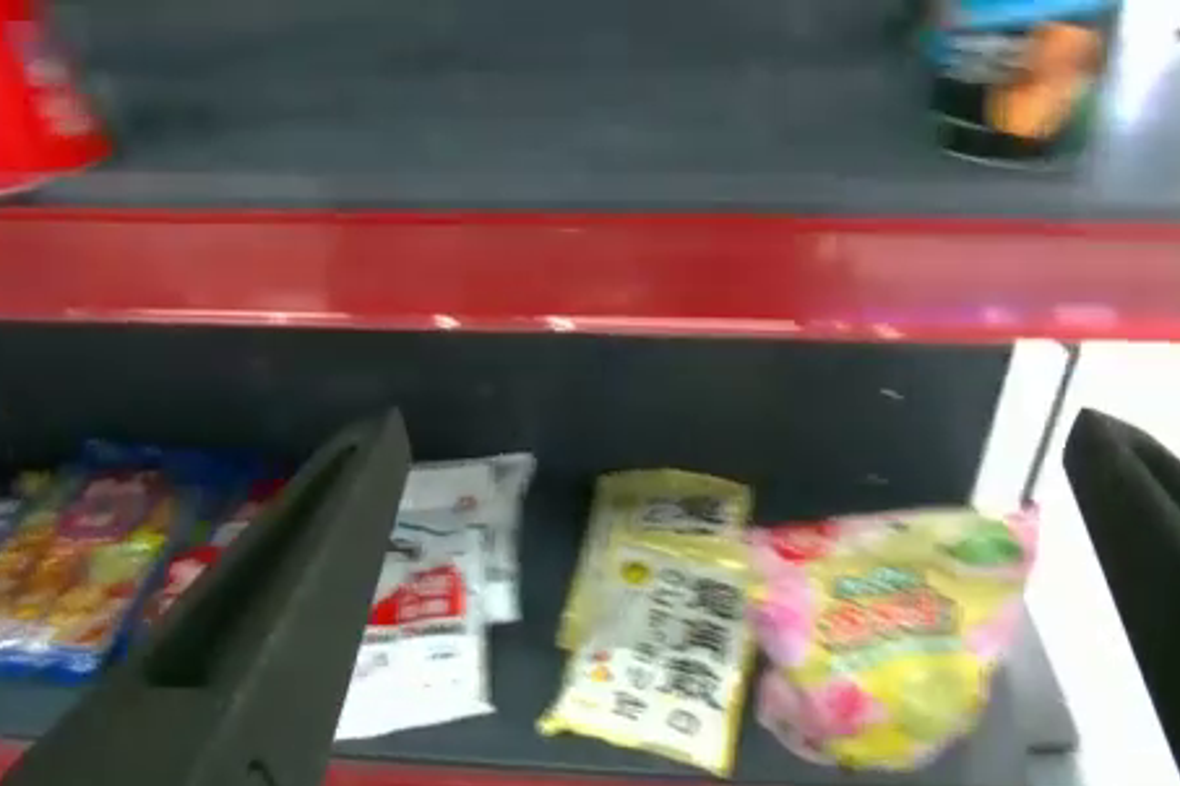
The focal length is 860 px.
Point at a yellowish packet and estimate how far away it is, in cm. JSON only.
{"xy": [670, 625], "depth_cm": 64.8}
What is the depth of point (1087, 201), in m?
0.28
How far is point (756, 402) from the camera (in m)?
0.73
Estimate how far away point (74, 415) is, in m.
0.80
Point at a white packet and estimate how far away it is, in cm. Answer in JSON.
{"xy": [436, 586], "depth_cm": 65.5}
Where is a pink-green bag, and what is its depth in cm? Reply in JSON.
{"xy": [894, 638], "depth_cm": 52.6}
